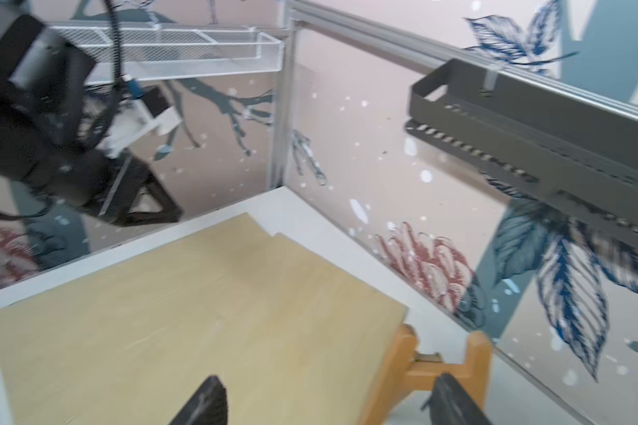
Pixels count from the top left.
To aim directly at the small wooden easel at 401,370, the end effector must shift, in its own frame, down.
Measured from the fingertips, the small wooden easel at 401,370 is 239 mm away.
